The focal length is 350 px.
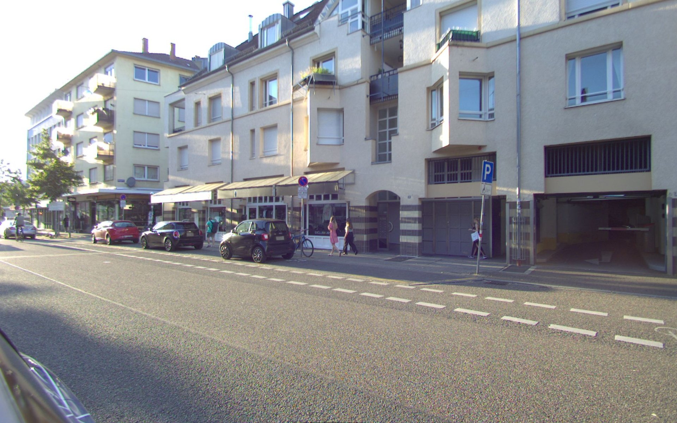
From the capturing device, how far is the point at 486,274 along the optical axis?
390 inches

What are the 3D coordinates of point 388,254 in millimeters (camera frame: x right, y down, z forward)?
(2350, 1826, 14912)

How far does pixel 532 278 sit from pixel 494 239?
14.6ft

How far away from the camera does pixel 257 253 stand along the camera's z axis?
12.5 m

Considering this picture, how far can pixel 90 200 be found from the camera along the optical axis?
34.8 metres

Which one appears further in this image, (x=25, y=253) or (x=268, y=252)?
(x=25, y=253)

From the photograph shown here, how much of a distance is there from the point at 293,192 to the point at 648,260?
44.7ft

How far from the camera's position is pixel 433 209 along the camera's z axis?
48.6 ft

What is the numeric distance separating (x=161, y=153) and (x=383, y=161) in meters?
26.2

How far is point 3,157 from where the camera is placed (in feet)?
143

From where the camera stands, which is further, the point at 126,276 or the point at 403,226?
the point at 403,226

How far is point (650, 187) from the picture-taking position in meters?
9.75

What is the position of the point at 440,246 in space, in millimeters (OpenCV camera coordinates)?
(4507, 1455, 14737)

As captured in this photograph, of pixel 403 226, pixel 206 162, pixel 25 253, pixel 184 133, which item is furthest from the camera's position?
pixel 184 133

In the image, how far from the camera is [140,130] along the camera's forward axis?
110 ft

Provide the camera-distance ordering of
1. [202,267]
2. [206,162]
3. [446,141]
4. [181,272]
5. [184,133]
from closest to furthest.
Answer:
1. [181,272]
2. [202,267]
3. [446,141]
4. [206,162]
5. [184,133]

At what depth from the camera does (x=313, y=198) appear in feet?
56.9

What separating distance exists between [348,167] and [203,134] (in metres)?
12.2

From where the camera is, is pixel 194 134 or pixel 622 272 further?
pixel 194 134

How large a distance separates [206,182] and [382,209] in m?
12.4

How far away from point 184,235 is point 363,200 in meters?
8.54

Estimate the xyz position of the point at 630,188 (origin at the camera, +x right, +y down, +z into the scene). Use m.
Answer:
(8.49, -0.61, 10.03)

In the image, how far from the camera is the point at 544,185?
36.7 feet
